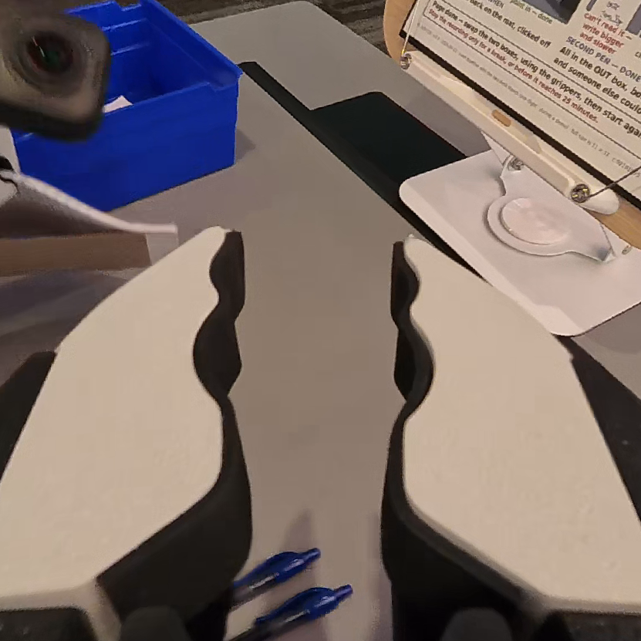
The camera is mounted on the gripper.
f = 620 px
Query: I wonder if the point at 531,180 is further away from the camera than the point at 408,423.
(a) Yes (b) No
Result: (a) Yes
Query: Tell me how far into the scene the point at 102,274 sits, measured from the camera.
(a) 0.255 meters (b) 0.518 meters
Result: (b) 0.518 meters
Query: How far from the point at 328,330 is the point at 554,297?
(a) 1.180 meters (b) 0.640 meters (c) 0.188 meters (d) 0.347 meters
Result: (c) 0.188 meters
